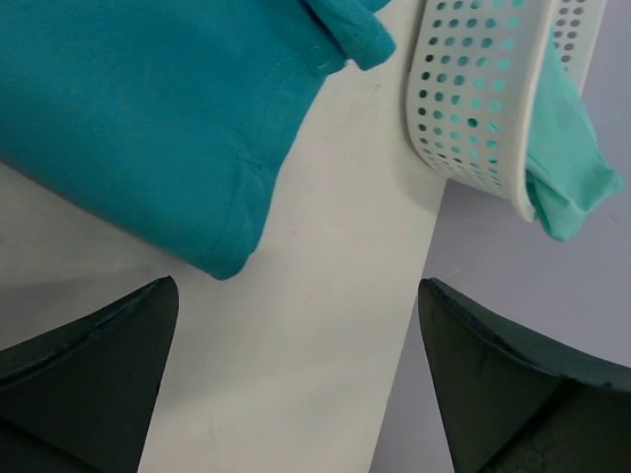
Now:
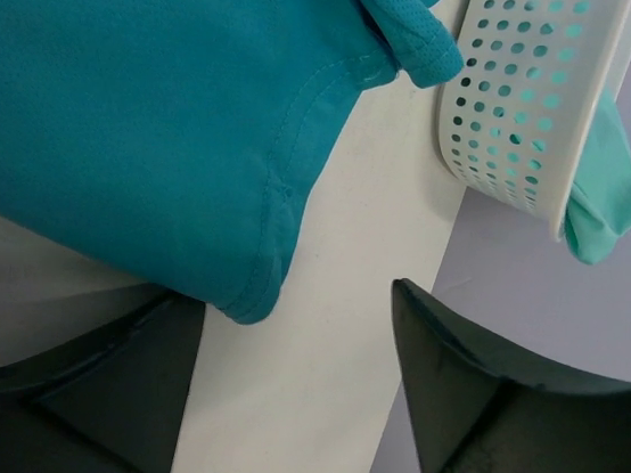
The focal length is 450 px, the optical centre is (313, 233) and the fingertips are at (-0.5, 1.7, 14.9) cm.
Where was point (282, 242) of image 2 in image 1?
[253, 208]
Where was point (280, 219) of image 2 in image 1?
[251, 187]
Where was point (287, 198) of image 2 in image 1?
[257, 171]
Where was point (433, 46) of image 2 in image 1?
[366, 32]
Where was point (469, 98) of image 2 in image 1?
[430, 90]
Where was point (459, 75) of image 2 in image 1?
[420, 71]
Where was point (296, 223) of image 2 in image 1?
[267, 193]
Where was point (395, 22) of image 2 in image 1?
[333, 14]
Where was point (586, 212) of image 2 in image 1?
[551, 191]
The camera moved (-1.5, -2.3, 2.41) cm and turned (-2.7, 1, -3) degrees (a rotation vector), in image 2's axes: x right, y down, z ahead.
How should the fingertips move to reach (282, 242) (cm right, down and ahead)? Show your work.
Same point in image 1: (253, 208)
Lens distortion: small
Corrected for the turn = (253, 208) rotated by (2.7, -1, 3) degrees = (247, 183)
Parallax in y = 183 - 242 = -59 px
Pixels from centre = 183 - 233 = -50 px
Depth = (focal length × move down - pixels from centre × move ahead) / parallax = (450 × (-2.3) - (-50) × 2.41) / (-59) = (-1035 - (-120.5)) / (-59) = -914.5 / (-59) = 15.5 cm
Right of the camera = (x - centre x) × depth / focal length = (282 - 313) × 15.5 / 450 = -1.1 cm
Down from the camera = (y - centre y) × depth / focal length = (242 - 233) × 15.5 / 450 = 0.3 cm
Offset = (right, down, depth) - fingertips = (-1.1, 0.3, 15.5) - (-0.5, 1.7, 14.9) = (-0.6, -1.4, 0.6) cm
Between the fingers? maybe
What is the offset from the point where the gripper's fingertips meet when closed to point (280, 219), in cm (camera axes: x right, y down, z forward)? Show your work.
Same point in image 1: (251, 187)
Lens distortion: small
Corrected for the turn = (251, 187) rotated by (2.7, -1, 3) degrees = (246, 162)
Parallax in y = 162 - 219 = -57 px
Pixels from centre = 162 - 233 = -71 px
Depth = (focal length × move down - pixels from centre × move ahead) / parallax = (450 × (-2.3) - (-71) × 2.41) / (-57) = (-1035 - (-171.11)) / (-57) = -863.89 / (-57) = 15.2 cm
Right of the camera = (x - centre x) × depth / focal length = (280 - 313) × 15.2 / 450 = -1.1 cm
Down from the camera = (y - centre y) × depth / focal length = (219 - 233) × 15.2 / 450 = -0.5 cm
Offset = (right, down, depth) - fingertips = (-1.1, -0.5, 15.2) - (-0.5, 1.7, 14.9) = (-0.6, -2.2, 0.3) cm
Between the fingers? no
